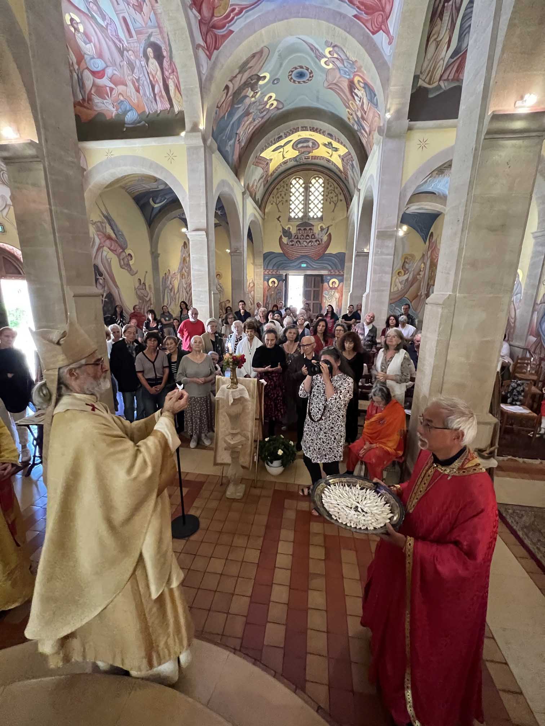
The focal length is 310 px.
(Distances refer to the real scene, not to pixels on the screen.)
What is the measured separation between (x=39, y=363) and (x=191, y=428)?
9.16 ft

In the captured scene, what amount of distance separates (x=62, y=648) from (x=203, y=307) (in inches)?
336

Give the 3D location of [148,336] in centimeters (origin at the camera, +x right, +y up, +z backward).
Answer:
(-190, 41, -478)

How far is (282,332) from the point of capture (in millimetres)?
6617

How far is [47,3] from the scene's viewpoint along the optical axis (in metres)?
3.44

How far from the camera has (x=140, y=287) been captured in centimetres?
1468

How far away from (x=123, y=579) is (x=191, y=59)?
10.4 metres

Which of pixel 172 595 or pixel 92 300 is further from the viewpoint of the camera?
pixel 92 300

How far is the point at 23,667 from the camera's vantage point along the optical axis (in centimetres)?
199

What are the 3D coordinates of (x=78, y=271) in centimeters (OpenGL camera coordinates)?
(-256, 121, -410)

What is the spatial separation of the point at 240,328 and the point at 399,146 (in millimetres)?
6589

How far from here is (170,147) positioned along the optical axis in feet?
29.6

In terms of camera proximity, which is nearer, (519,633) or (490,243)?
(519,633)

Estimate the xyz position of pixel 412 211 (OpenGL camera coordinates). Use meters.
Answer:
(7.01, 7.59, -15.59)

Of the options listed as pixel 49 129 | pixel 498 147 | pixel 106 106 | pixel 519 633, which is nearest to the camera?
pixel 519 633

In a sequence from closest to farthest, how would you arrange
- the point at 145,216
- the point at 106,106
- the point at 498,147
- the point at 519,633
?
the point at 519,633 → the point at 498,147 → the point at 106,106 → the point at 145,216

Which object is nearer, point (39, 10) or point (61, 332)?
point (61, 332)

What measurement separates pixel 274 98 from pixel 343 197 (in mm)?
8178

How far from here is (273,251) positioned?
64.8ft

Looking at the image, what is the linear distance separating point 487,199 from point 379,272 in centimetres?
592

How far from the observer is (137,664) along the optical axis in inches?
61.6

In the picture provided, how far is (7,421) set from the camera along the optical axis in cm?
443

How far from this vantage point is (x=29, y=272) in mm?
3861
